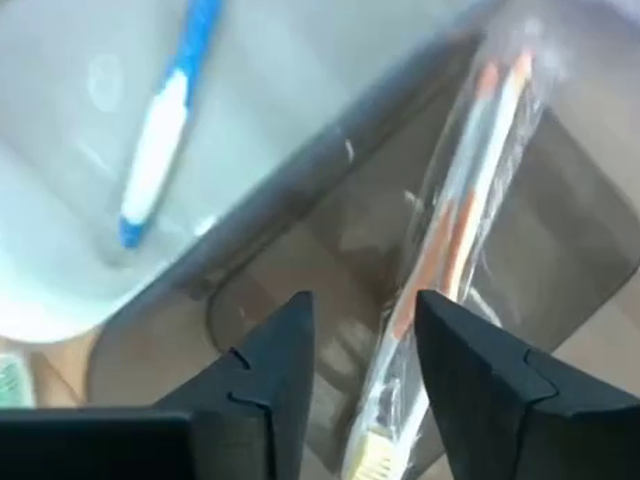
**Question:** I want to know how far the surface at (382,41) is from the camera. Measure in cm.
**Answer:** Roughly 19.1 centimeters.

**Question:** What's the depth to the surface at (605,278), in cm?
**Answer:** 19.9 centimeters or so.

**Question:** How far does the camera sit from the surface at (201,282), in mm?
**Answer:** The camera is 193 millimeters from the surface at (201,282).

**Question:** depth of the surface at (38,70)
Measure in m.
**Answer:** It's roughly 0.188 meters from the lens.

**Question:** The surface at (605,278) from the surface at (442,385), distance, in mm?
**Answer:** They're about 152 millimeters apart.

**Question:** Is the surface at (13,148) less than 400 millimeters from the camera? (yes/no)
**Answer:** yes

